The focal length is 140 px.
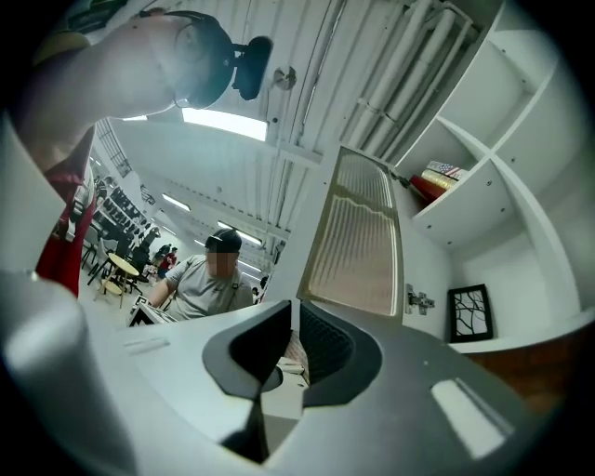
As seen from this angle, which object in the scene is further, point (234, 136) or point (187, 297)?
point (234, 136)

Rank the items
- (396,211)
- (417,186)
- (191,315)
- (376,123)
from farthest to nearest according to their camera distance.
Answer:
1. (376,123)
2. (191,315)
3. (417,186)
4. (396,211)

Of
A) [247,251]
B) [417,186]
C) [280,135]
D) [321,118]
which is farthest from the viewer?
[247,251]

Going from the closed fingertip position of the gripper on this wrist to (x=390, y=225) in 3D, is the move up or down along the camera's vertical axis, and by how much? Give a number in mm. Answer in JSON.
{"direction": "up", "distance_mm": 76}

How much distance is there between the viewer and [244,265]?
4.652 metres

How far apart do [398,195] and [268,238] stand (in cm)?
348.5

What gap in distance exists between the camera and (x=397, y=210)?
14.06 inches

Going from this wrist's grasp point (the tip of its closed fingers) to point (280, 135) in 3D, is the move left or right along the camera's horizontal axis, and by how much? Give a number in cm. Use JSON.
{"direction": "left", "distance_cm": 20.2}

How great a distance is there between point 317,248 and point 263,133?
1.381m

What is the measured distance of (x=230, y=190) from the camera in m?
2.572

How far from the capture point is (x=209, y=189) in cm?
274.4

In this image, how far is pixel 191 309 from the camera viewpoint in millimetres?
632

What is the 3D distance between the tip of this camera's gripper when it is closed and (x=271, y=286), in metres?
0.107

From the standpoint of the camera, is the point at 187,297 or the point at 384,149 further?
the point at 384,149

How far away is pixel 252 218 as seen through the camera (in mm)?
3126

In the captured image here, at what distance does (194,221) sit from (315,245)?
5.518m

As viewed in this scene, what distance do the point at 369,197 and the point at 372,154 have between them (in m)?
0.938

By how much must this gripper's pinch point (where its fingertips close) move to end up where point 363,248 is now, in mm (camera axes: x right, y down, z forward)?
(138, -25, 161)

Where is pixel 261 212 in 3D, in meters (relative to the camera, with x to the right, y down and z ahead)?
(-0.774, -0.466, 2.859)

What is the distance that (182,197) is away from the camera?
300.6cm

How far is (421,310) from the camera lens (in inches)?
8.79

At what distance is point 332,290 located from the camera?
0.708 feet

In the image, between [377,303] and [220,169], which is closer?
[377,303]

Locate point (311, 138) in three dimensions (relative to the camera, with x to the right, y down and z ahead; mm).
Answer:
(147, -1086, 1394)

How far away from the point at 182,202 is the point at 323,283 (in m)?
4.362

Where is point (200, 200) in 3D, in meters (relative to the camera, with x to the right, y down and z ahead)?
(-2.460, -0.861, 3.048)

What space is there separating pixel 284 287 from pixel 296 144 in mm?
1746
